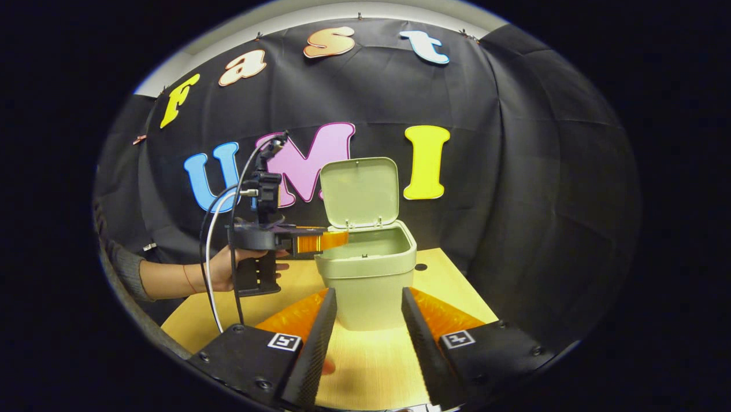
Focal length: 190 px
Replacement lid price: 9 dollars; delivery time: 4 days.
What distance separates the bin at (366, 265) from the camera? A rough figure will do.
30 centimetres
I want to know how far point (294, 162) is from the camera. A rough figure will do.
59 centimetres
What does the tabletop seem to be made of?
Wood
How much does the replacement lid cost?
The replacement lid costs 9 dollars.
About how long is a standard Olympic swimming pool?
A standard Olympic swimming pool is 50 metres long.
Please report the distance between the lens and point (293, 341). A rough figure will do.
6 centimetres
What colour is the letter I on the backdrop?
Yellow
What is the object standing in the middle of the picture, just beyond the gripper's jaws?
A small bin with its lid open
